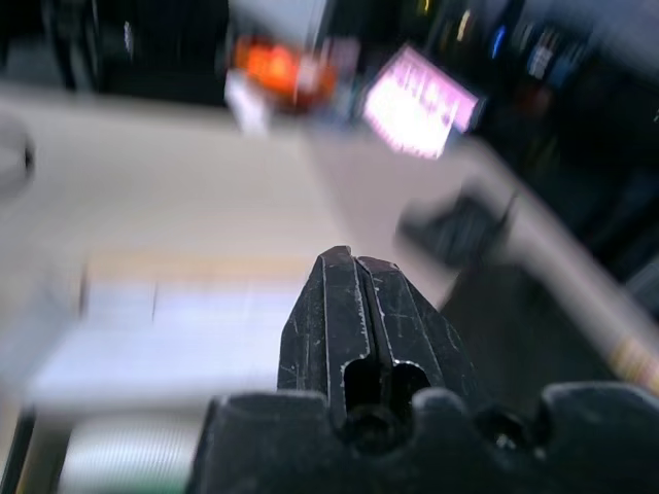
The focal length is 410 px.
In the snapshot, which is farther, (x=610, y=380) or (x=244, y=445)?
(x=610, y=380)

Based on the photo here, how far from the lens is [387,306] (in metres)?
0.073

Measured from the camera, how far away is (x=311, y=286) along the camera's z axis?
79 mm

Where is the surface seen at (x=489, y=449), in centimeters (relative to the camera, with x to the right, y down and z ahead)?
(2.3, 2.8, 5.6)

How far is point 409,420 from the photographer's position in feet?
0.198

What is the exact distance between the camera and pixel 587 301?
53.8 centimetres

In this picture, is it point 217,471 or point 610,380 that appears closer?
point 217,471

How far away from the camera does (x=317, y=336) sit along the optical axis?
67 millimetres

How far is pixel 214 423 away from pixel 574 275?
0.639 metres

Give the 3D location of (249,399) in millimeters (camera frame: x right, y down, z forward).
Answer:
(-11, 24, 62)

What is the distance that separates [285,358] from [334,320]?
0.010 meters

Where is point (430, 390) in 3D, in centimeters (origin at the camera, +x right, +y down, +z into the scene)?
(1.7, 2.3, 6.4)

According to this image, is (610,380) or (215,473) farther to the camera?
(610,380)

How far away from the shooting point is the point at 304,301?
0.077m

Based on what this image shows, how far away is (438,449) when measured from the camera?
5.5 centimetres

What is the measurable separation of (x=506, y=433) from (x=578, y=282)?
604 mm

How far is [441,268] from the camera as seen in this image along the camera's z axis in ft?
1.516

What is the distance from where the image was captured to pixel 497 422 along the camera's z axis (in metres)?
0.064

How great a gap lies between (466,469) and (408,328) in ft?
0.074

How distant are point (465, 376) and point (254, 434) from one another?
34mm
